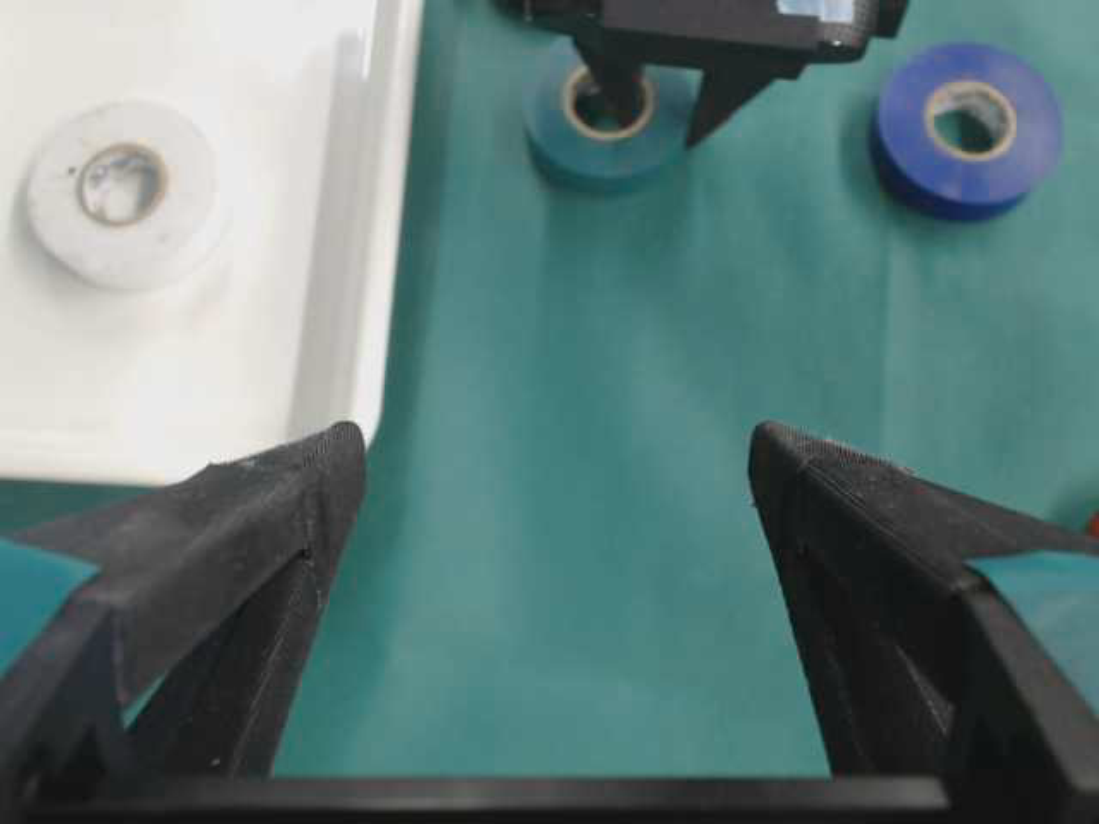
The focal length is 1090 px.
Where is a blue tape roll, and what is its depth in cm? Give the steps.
Position in the image: (945, 181)
Endpoints: (873, 133), (1062, 133)
Size in pixels = 1062 - 873 = 189 px
Physical size ≈ 7.8 cm
Distance from the camera = focal length · physical size / size in pixels = 1090 · 7.8 / 189 = 45.0 cm
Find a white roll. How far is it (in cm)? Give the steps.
Position in the image: (127, 206)
Endpoints: (103, 106), (146, 287)
Size in pixels = √((146 - 103)² + (287 - 106)²) = 186 px
Physical size ≈ 7.8 cm
Distance from the camera = focal length · physical size / size in pixels = 1090 · 7.8 / 186 = 45.7 cm
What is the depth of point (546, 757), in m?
0.397
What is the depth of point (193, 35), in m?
0.481
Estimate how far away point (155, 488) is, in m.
0.414
